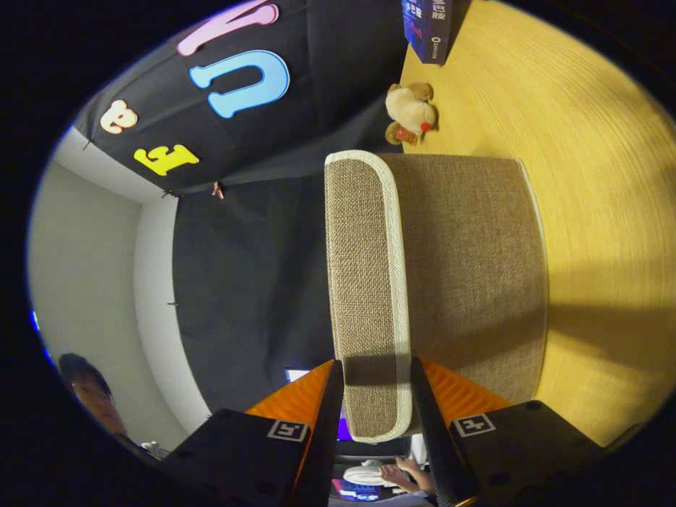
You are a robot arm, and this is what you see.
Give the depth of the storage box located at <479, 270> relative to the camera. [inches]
Along the camera's viewing axis, the storage box located at <479, 270> is 6.0 inches out.
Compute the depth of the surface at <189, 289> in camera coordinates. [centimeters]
The surface at <189, 289> has a depth from the camera of 131.2 centimeters.
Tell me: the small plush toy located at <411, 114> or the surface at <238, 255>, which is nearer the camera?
Comparing how far the small plush toy located at <411, 114> and the surface at <238, 255> are from the camera, the nearer is the small plush toy located at <411, 114>.
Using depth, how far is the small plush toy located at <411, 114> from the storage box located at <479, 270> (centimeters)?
The small plush toy located at <411, 114> and the storage box located at <479, 270> are 37.9 centimeters apart.
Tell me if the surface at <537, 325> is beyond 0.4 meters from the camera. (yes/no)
no
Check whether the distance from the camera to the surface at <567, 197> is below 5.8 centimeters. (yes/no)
no
